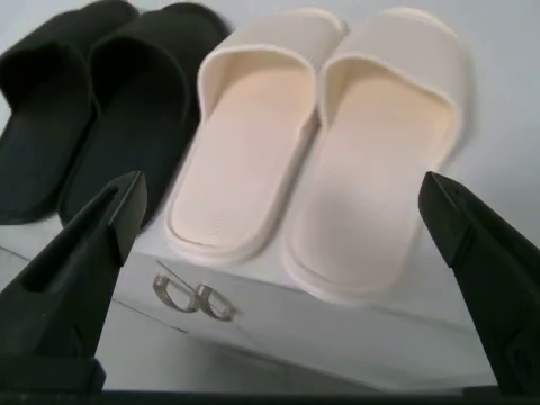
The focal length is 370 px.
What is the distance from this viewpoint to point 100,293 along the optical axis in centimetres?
9.0

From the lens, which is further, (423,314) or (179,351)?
(179,351)

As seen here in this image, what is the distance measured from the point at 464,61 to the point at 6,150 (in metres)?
0.410

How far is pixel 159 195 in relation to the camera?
0.914ft

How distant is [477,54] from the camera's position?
33.4 cm

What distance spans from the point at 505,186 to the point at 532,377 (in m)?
0.230

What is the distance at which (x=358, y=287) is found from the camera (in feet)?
0.789

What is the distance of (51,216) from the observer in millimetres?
288

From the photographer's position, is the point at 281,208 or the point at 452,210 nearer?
the point at 452,210

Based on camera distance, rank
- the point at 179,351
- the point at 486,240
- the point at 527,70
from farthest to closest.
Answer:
the point at 179,351 > the point at 527,70 > the point at 486,240

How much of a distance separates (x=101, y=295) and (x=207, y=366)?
3.385ft

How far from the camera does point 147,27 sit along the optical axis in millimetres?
292

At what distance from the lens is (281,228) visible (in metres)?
0.264

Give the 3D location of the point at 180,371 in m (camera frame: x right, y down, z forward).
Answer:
(-0.253, 0.477, 1.020)

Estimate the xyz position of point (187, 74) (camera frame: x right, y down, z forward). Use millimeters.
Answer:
(-64, -99, 281)

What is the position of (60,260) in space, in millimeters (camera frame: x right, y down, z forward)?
(-48, 13, 82)

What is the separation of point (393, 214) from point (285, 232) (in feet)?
0.255

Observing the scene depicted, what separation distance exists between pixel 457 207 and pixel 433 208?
0.041 ft

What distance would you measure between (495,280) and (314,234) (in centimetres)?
17.4

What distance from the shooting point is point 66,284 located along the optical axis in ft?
0.245

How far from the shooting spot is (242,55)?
29.2 centimetres

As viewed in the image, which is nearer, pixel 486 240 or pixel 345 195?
pixel 486 240

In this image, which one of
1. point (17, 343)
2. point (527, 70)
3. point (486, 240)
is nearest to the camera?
point (17, 343)
